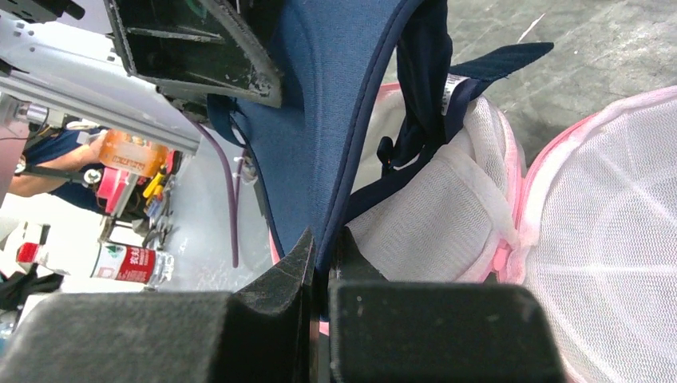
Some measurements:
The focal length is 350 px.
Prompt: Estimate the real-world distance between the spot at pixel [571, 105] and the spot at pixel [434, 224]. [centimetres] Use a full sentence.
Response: The estimated distance from the spot at pixel [434, 224] to the spot at pixel [571, 105] is 11.8 cm.

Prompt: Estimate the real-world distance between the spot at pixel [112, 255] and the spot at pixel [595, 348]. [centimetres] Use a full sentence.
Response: The estimated distance from the spot at pixel [595, 348] to the spot at pixel [112, 255] is 69.1 cm.

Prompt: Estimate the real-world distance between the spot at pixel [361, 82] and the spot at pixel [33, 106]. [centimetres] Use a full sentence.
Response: The estimated distance from the spot at pixel [33, 106] to the spot at pixel [361, 82] is 98.7 cm.

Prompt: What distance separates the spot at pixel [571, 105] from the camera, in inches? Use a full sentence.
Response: Looking through the camera, the spot at pixel [571, 105] is about 8.4 in away.

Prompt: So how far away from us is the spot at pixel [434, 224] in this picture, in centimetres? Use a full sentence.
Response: In camera coordinates, the spot at pixel [434, 224] has a depth of 19.1 cm.

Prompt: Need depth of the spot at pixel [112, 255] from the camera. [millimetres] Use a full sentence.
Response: The spot at pixel [112, 255] lies at roughly 605 mm from the camera.

